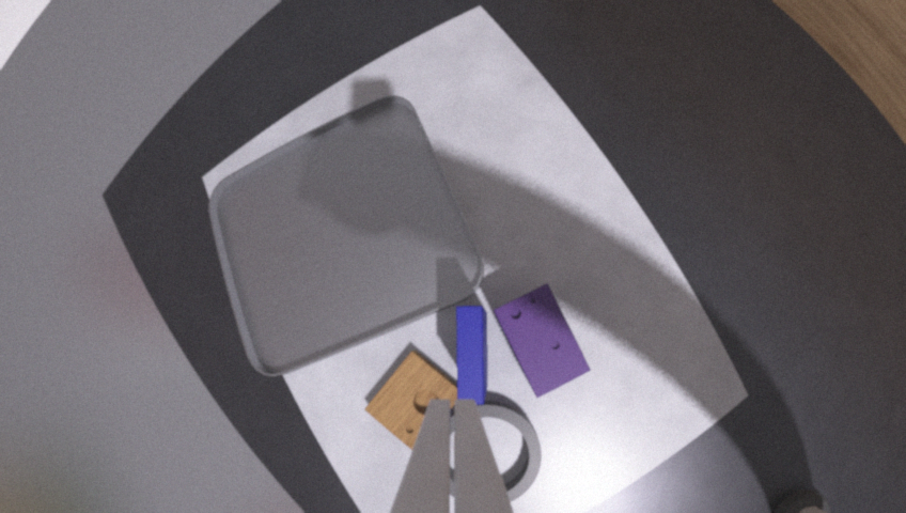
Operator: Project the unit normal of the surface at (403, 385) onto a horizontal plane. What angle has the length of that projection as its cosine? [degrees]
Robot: 90 degrees
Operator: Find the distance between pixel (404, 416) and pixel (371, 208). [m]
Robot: 0.20 meters
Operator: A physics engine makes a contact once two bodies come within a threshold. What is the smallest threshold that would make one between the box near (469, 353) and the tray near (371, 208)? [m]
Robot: 0.01 meters
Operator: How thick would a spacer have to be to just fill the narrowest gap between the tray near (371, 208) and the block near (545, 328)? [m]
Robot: 0.03 meters
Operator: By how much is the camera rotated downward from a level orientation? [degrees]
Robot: 78 degrees
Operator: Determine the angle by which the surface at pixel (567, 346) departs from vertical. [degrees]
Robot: 90 degrees
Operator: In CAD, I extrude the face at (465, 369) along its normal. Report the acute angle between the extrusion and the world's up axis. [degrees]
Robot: 0 degrees
